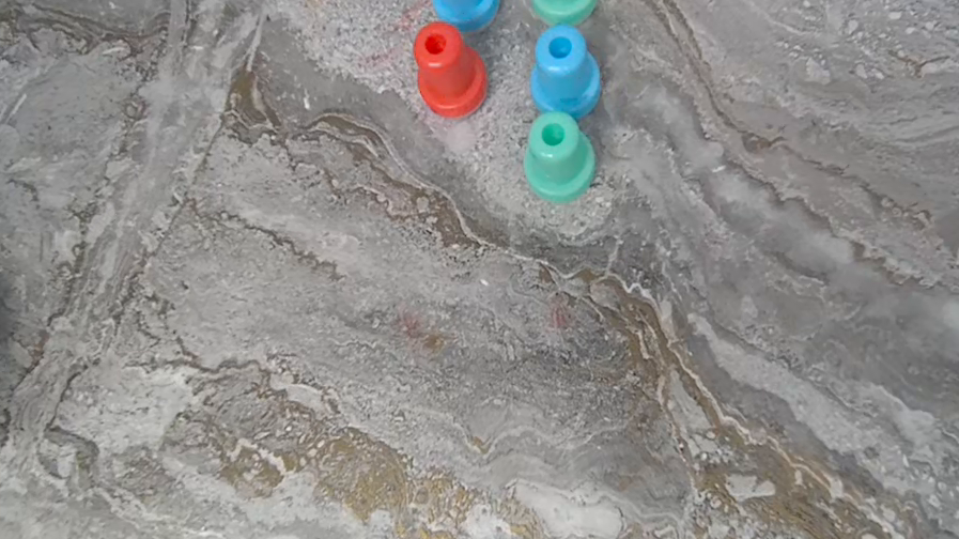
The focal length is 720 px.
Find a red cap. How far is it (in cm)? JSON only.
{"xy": [446, 60], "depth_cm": 24.9}
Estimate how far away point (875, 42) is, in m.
0.267
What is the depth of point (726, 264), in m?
0.260
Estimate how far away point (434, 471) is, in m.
0.262
